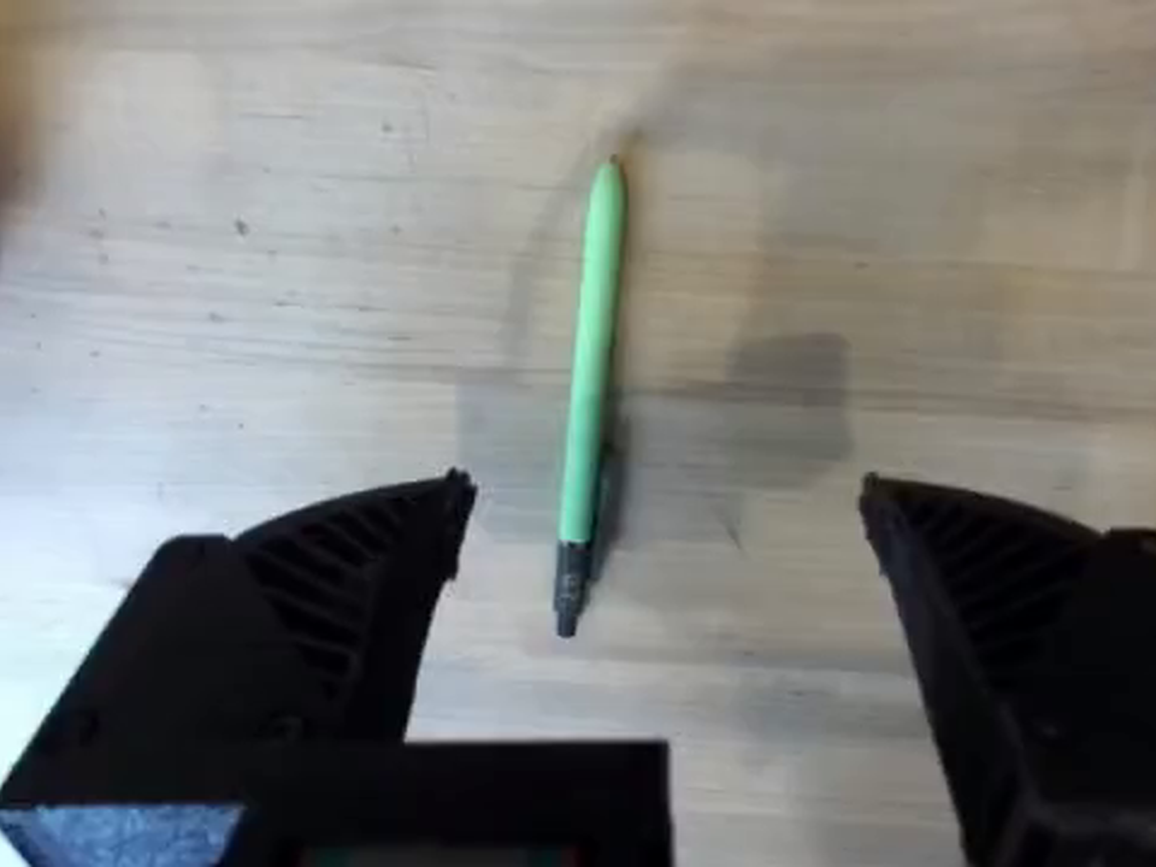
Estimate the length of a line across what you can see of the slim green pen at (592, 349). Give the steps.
Real size ≈ 15.1 cm
Edges: (566, 637), (610, 159)
Apparent size = √((610 − 566)² + (637 − 159)²) = 480 px
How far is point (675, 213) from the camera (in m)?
0.258
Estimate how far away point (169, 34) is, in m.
0.250
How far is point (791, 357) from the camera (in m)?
0.268
